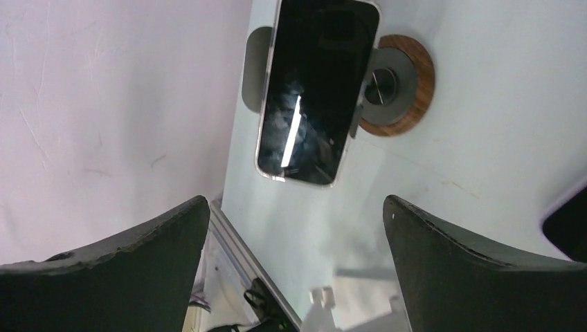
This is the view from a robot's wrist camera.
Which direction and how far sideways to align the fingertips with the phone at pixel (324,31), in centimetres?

2.1 centimetres to the right

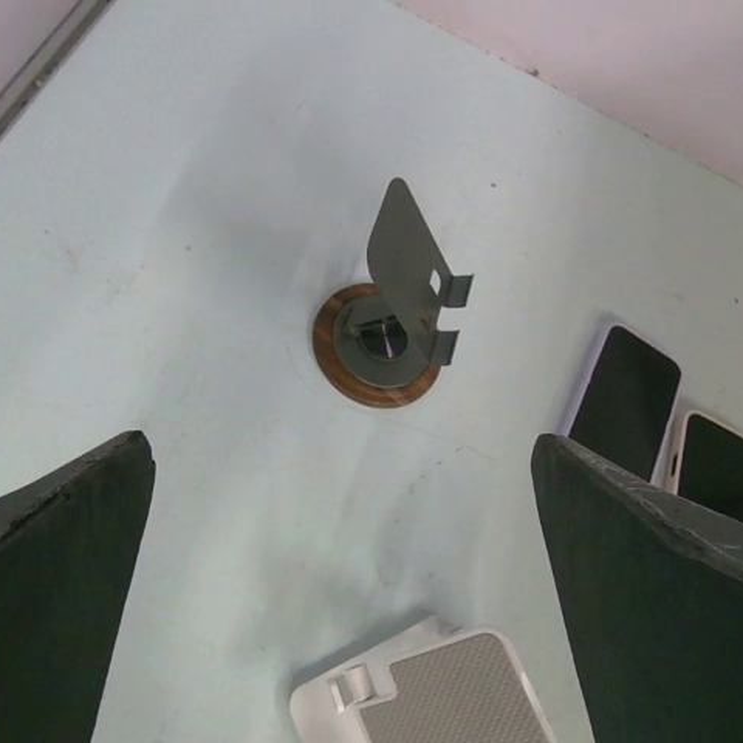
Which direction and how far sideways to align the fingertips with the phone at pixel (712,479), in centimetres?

27.8 centimetres to the right

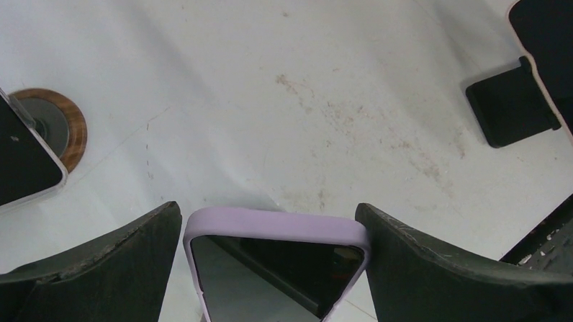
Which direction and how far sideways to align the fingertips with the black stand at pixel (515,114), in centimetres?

24.8 centimetres to the right

